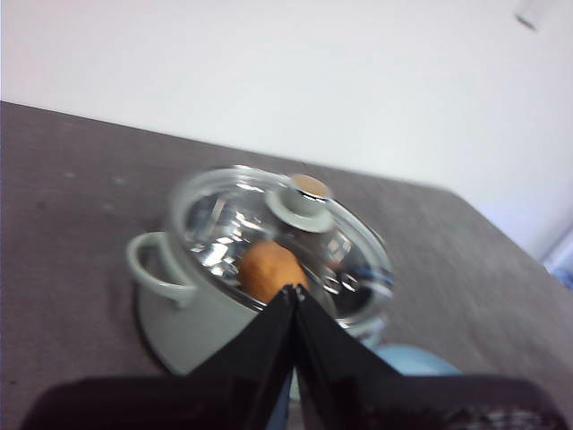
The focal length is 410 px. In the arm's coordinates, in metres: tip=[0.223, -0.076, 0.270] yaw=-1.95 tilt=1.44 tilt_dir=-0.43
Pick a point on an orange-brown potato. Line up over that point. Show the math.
Orange-brown potato: pixel (271, 270)
Going straight down, the gripper lands: below the image
Offset right in the image ≈ 0.036 m
Offset up in the image ≈ 0.222 m
Image right, in the arm's axes = (cos(yaw), sin(yaw)) = (cos(-1.95), sin(-1.95)) = (-0.370, -0.929)
Image up, in the arm's axes = (-sin(yaw), cos(yaw)) = (0.929, -0.370)
Move = offset right * image right + offset up * image up = 0.036 * (-0.370, -0.929) + 0.222 * (0.929, -0.370) = (0.193, -0.116) m
Target = tip + move = (0.223, -0.076) + (0.193, -0.116) = (0.416, -0.192) m
Length of the move = sqrt(0.193^2 + (-0.116)^2) = 0.225 m
Lined up to begin with (within 0.02 m)? 0.225 >= 0.02, so no
